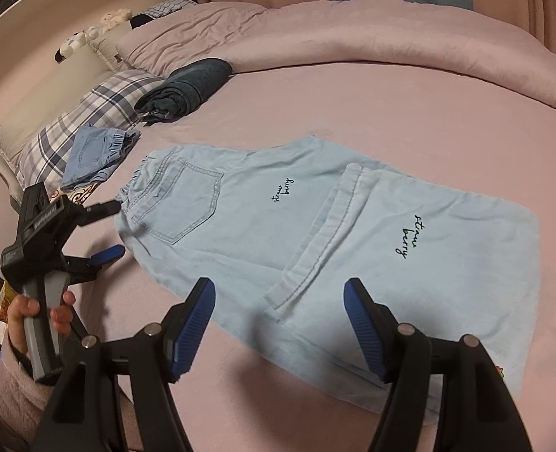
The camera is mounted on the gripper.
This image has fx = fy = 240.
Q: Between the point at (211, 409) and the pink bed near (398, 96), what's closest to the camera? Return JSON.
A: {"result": "point at (211, 409)"}
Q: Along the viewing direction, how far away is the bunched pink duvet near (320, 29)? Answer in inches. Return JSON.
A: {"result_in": 16.3}
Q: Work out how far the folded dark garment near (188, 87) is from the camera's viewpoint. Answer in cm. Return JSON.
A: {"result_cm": 45.8}
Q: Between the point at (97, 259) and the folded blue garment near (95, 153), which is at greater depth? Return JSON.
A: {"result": "folded blue garment near (95, 153)"}
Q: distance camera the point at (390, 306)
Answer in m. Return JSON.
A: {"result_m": 0.146}
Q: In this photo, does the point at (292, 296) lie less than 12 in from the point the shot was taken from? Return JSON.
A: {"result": true}
